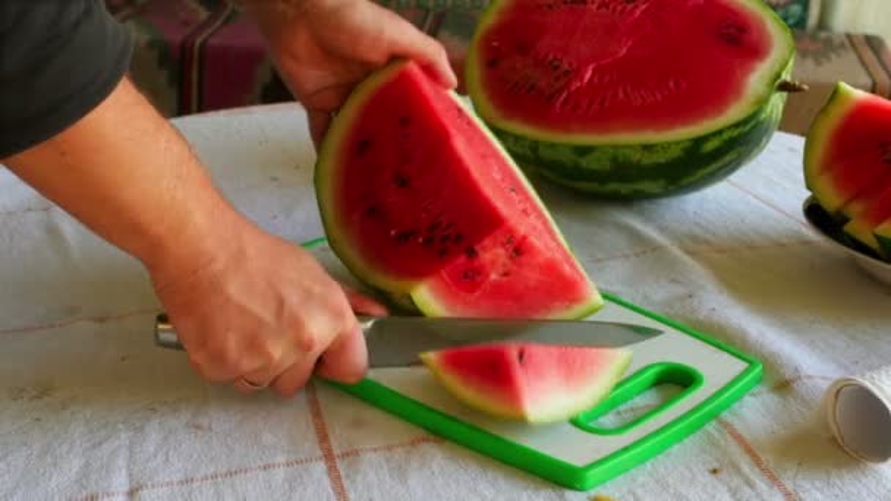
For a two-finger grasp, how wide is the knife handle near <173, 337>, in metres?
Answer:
0.024 metres.
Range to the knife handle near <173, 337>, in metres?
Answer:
0.916 metres.
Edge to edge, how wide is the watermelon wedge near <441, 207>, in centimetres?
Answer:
12.9 centimetres.
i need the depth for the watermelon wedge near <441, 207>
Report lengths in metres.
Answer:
1.017 metres.
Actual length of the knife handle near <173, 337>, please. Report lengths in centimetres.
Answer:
13.1 centimetres.
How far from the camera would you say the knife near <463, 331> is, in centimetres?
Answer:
96.6 centimetres.
